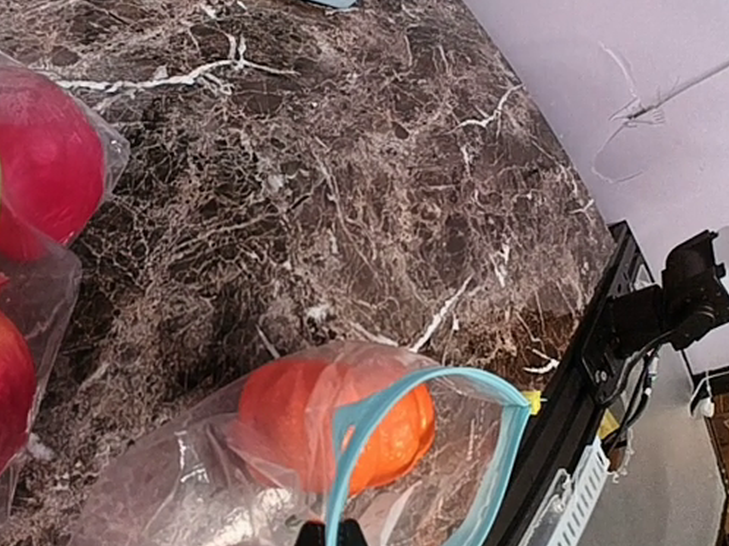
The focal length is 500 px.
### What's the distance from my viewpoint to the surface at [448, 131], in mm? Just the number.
424

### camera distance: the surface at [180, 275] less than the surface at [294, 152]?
Yes

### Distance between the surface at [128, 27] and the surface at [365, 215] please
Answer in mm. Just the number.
194

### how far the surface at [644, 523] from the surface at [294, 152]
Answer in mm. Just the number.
518

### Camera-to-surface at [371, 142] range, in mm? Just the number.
354

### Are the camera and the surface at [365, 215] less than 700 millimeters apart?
Yes

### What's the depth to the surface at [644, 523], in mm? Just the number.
449

